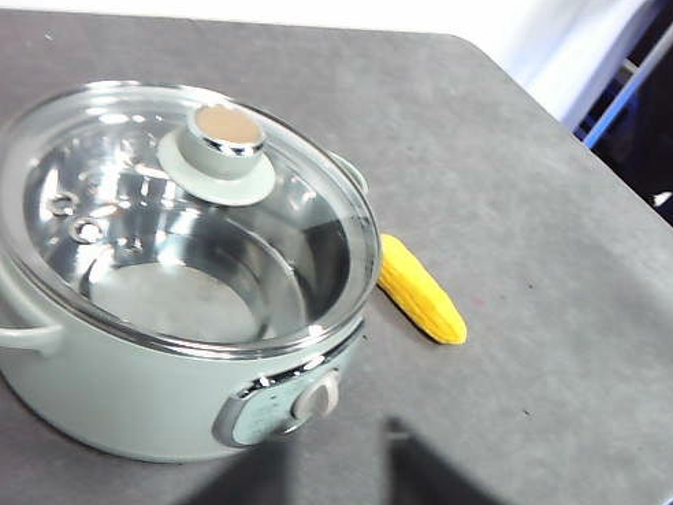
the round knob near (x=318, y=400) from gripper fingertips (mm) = 257
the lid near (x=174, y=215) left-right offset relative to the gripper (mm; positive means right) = -124
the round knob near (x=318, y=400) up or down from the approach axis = down
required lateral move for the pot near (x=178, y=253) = left
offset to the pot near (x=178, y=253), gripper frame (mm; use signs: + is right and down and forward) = (-126, 56, 359)
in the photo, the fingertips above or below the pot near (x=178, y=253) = below
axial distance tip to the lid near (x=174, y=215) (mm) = 350
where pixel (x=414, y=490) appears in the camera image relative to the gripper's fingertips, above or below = below
